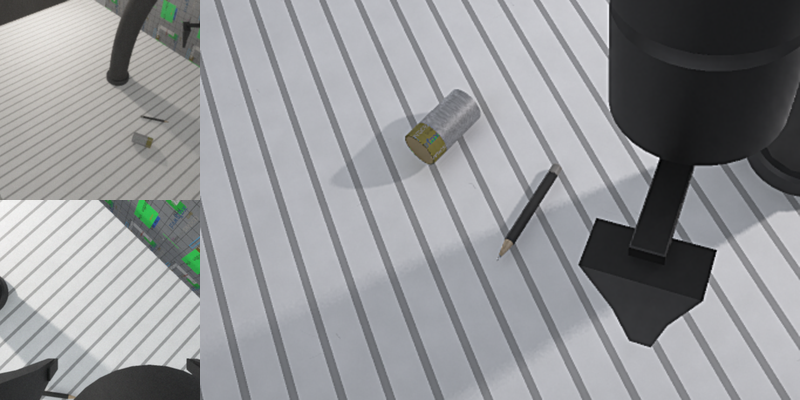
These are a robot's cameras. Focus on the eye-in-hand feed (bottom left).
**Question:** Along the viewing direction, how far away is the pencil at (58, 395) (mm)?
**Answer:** 350 millimeters

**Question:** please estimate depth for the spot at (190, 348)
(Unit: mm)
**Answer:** 374 millimeters

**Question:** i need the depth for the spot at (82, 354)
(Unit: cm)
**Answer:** 36.7 centimeters

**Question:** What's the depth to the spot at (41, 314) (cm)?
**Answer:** 37.4 centimeters

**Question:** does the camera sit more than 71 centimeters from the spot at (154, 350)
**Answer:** no

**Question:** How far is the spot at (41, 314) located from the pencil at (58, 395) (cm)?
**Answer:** 15.5 centimeters

